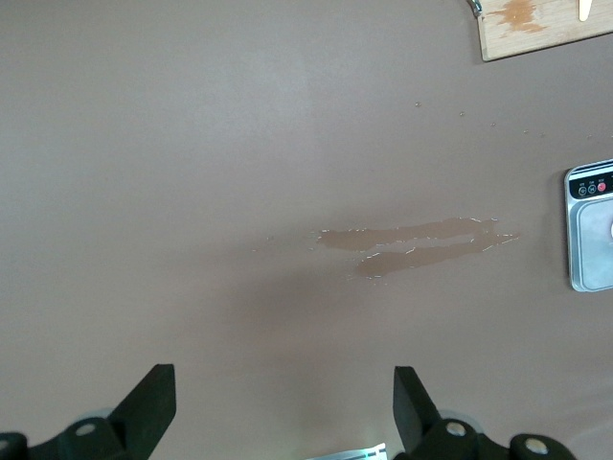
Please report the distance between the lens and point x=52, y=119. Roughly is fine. Roughly 52 centimeters from the viewpoint.
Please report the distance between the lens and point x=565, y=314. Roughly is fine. Roughly 62 centimeters from the viewpoint.
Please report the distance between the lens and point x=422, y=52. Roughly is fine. Roughly 52 centimeters from the viewpoint.
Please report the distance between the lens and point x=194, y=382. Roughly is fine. Roughly 62 centimeters from the viewpoint.
